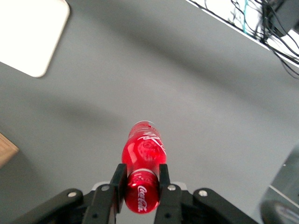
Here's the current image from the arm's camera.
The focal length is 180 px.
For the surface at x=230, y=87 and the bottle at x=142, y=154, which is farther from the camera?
the surface at x=230, y=87
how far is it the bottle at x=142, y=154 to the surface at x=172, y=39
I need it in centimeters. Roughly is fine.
53 centimeters
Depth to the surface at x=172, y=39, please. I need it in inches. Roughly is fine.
24 inches
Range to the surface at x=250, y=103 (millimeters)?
677 millimeters
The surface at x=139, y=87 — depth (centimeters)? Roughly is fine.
63 centimeters
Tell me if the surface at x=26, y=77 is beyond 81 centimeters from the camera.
no
